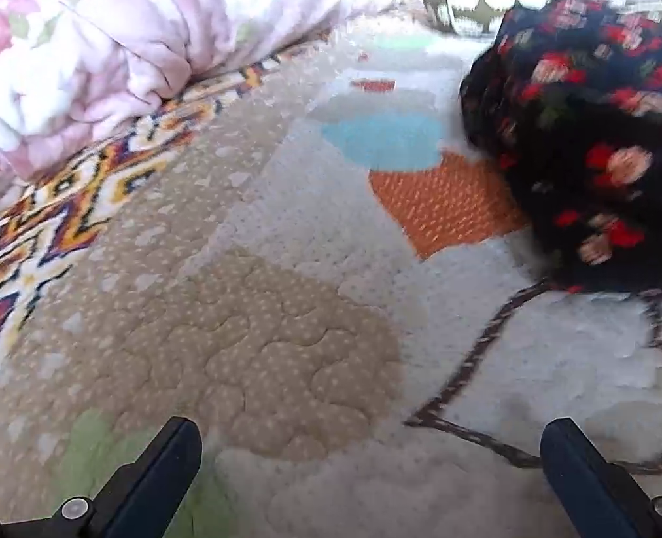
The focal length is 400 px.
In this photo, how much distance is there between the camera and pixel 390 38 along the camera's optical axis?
0.519m

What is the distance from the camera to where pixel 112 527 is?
5.8 centimetres

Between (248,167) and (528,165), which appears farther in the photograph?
(248,167)

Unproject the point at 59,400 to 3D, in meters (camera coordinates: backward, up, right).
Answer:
(-0.142, -0.054, -0.123)

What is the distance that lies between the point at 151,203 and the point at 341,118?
0.521 feet

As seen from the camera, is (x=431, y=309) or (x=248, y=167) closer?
(x=431, y=309)

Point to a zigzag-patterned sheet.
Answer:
(16, 272)

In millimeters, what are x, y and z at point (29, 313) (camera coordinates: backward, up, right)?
(-200, -22, -191)

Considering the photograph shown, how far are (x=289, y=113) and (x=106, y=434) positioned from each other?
0.281m

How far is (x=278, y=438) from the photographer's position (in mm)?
122

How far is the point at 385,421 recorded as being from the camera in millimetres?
123

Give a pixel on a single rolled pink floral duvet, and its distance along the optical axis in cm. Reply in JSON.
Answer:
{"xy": [62, 76], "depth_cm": 32.1}

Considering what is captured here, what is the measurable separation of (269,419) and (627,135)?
0.172 meters

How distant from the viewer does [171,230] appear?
0.742ft

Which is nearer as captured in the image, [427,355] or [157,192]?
[427,355]

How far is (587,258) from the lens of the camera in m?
0.135

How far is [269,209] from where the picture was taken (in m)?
0.225

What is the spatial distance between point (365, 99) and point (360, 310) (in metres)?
0.243

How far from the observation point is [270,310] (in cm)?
16.7
